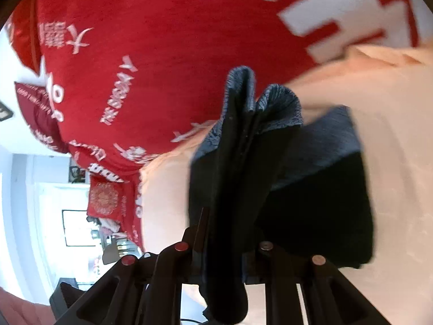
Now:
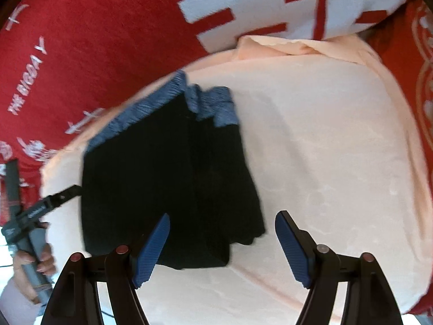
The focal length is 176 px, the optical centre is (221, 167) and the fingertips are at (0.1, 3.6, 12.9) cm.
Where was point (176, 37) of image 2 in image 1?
[285, 51]
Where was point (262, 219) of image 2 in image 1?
[372, 244]
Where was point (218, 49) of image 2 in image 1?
[326, 60]
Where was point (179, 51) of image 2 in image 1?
[288, 64]
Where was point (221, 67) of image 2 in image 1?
[335, 81]
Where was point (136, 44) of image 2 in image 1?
[245, 59]
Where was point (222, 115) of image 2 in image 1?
[347, 140]
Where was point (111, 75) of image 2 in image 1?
[220, 89]
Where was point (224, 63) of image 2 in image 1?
[337, 77]
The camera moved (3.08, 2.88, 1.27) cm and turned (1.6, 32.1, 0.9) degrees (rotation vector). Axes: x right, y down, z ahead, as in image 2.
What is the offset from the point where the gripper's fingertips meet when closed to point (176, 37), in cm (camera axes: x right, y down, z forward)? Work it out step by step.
Same point in image 1: (285, 51)
Lens distortion: too large to triangulate
Depth by eye ≈ 16.8 cm
Right of the camera ≈ -5.6 cm
Down from the camera ≈ -16.0 cm
Offset = (right, down, depth) - fingertips = (-5.6, -16.0, 16.8) - (0.1, 3.6, 12.9) = (-5.7, -19.6, 3.9) cm
Between the fingers? no
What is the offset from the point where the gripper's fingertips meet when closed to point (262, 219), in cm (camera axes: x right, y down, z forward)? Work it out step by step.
Same point in image 1: (372, 244)
Lens distortion: too large to triangulate
Depth by eye ≈ 16.3 cm
Right of the camera ≈ 4.0 cm
Down from the camera ≈ 5.0 cm
Offset = (right, down, depth) - fingertips = (4.0, 5.0, 16.3) - (0.1, 3.6, 12.9) = (3.9, 1.4, 3.4) cm
Between the fingers? no
